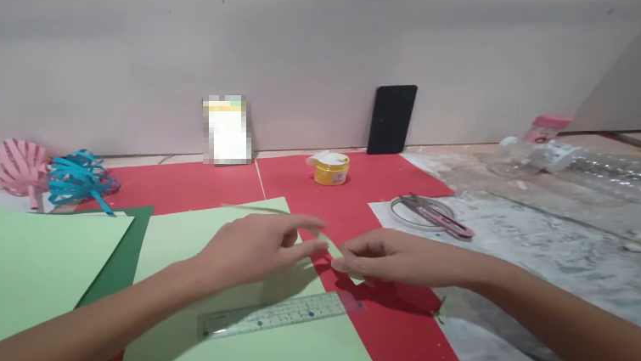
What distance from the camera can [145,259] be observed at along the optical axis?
10.75 inches

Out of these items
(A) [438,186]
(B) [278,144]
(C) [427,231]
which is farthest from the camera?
(B) [278,144]

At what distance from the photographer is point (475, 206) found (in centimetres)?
45.1

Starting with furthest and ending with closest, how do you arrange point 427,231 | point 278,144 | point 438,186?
point 278,144
point 438,186
point 427,231

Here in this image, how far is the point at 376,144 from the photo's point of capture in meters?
0.586

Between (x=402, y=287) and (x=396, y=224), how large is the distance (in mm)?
125

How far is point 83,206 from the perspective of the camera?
0.363m

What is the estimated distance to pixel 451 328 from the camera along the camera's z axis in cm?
25.4

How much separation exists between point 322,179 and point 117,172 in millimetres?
394

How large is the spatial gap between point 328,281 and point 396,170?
330 mm

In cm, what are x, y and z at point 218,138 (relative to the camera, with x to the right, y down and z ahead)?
(-18.8, -10.4, 48.4)

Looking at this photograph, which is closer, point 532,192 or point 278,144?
point 532,192

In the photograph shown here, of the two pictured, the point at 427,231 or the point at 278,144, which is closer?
the point at 427,231

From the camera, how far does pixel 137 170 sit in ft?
1.559

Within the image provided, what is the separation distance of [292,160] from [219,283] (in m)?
0.405

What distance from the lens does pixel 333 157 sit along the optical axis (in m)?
0.465

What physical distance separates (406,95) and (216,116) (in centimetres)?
35.3

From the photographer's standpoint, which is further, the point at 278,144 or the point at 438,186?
the point at 278,144

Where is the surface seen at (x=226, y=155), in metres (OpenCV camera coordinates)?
(-0.176, -0.064, 0.491)

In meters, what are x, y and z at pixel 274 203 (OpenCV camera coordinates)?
(-0.067, 0.043, 0.378)

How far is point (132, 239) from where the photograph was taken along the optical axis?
0.982ft

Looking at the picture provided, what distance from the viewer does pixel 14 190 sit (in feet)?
1.166

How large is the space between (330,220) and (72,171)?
0.443 metres
